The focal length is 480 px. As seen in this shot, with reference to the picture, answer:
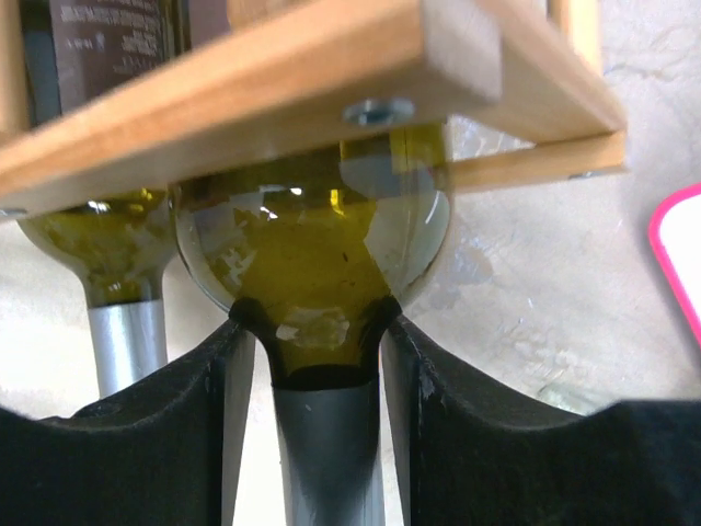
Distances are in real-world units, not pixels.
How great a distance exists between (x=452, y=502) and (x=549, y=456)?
0.030m

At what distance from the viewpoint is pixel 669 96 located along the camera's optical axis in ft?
1.040

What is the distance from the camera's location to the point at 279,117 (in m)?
0.054

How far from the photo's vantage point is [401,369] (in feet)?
0.376

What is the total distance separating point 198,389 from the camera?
0.085 meters

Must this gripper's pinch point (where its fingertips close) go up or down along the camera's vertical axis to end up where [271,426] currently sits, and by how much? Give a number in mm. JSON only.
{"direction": "down", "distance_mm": 79}

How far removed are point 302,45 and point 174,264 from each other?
0.243m

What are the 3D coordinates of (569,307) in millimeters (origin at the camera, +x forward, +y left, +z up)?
(308, -138, -28)

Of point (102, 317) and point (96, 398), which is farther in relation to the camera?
point (96, 398)

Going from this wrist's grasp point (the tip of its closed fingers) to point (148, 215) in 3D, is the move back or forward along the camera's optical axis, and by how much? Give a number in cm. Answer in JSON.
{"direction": "forward", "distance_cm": 2.5}

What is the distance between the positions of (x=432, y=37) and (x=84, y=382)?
283 millimetres

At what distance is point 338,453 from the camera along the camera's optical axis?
120 mm

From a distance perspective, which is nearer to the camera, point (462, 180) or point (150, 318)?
point (462, 180)

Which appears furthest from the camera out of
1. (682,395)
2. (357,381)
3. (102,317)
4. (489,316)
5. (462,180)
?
(682,395)

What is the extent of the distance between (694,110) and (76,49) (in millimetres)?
357

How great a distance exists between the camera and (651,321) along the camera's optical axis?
31.7 cm

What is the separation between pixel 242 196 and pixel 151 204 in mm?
86

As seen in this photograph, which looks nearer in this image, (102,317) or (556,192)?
(102,317)

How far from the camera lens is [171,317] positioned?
10.47 inches

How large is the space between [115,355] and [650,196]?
32.5 cm

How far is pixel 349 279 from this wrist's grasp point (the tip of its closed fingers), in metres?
0.042

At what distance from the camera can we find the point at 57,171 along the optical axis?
2.99 inches

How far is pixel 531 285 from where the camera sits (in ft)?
0.995

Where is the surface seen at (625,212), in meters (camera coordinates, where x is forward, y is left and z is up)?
(0.313, -0.175, 0.032)

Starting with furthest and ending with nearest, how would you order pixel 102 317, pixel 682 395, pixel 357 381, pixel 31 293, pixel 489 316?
pixel 682 395, pixel 489 316, pixel 31 293, pixel 102 317, pixel 357 381

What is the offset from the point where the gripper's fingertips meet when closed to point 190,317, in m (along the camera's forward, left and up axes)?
(0.119, 0.082, -0.013)

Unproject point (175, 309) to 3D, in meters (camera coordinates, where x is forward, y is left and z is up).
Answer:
(0.266, 0.100, -0.027)
